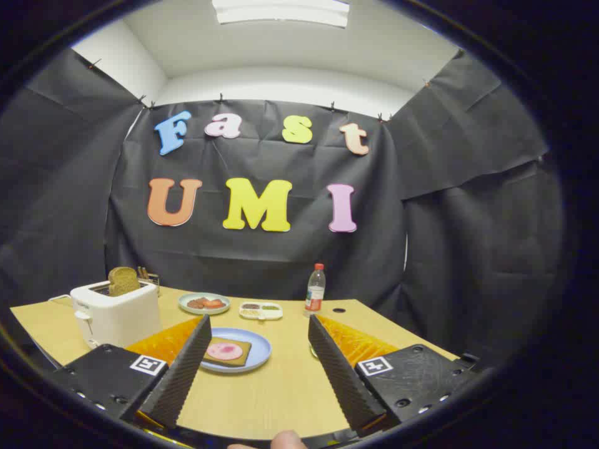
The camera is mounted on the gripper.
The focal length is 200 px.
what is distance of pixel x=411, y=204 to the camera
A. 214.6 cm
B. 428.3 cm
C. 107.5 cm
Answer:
C
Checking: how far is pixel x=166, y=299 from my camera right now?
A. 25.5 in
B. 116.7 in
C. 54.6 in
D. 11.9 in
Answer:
A
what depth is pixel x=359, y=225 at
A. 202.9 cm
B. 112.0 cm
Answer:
B
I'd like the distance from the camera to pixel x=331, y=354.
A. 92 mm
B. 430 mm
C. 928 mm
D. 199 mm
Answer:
A
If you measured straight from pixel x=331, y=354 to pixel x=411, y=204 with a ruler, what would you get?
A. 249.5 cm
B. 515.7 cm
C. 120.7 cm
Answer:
C
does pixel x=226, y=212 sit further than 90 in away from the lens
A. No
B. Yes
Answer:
A
